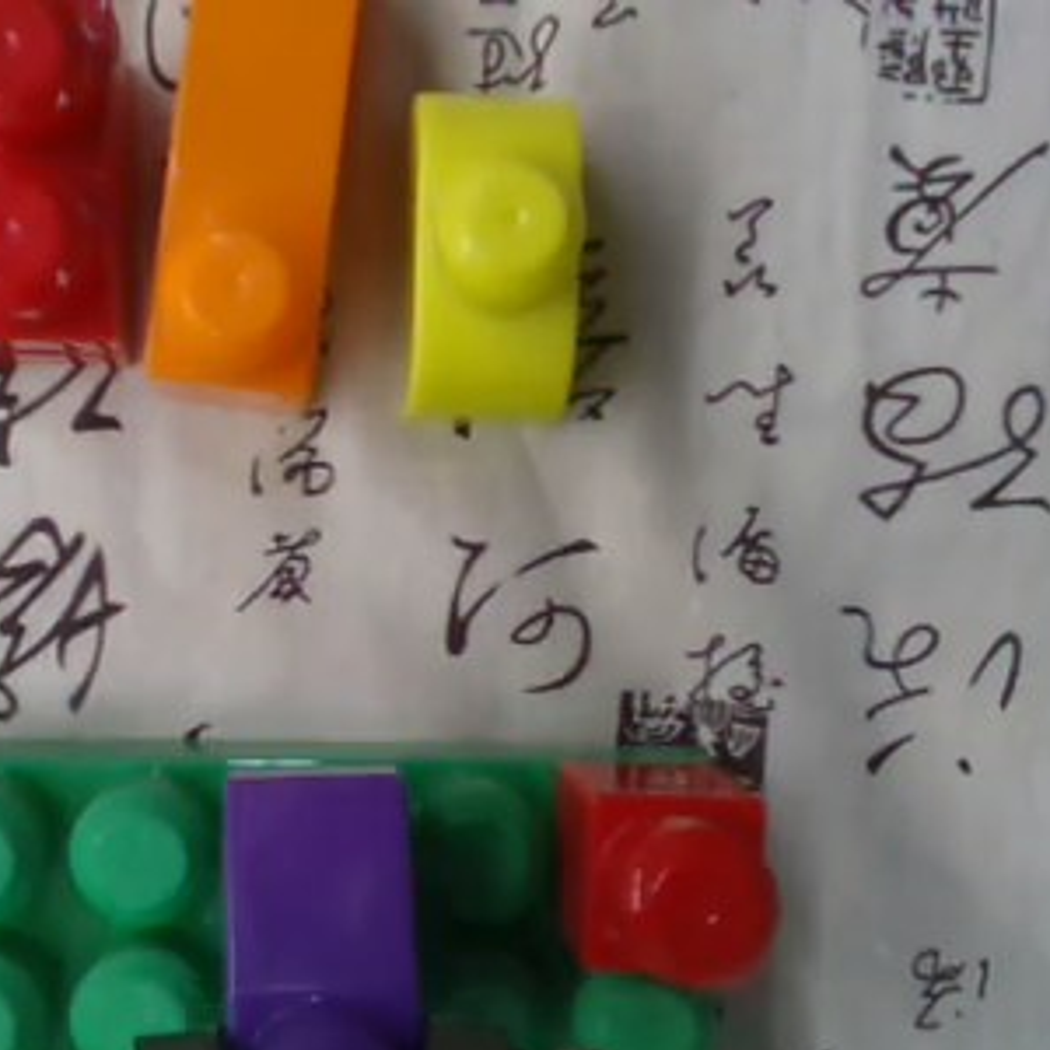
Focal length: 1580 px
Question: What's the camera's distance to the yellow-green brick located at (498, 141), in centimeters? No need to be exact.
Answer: In camera coordinates, the yellow-green brick located at (498, 141) has a depth of 29 cm.

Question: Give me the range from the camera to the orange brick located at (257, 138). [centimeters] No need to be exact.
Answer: The orange brick located at (257, 138) appears at a camera distance of 29 cm.

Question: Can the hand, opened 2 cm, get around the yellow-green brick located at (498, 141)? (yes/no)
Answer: No.

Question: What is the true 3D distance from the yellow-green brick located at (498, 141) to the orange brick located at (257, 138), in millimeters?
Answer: distance from the yellow-green brick located at (498, 141) to the orange brick located at (257, 138) is roughly 44 mm

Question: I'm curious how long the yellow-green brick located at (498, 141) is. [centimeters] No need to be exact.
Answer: The span of the yellow-green brick located at (498, 141) along its longest direction is 6 cm.

